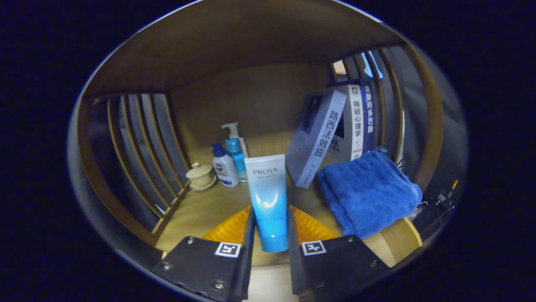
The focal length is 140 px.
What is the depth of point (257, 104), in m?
0.368
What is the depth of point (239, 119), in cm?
38.2
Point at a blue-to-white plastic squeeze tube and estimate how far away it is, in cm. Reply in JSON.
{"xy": [268, 201], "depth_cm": 11.9}
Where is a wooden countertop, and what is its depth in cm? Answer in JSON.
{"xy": [201, 209], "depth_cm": 27.4}
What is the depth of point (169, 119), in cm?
33.2
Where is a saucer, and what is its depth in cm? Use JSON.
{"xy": [204, 186], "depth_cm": 35.2}
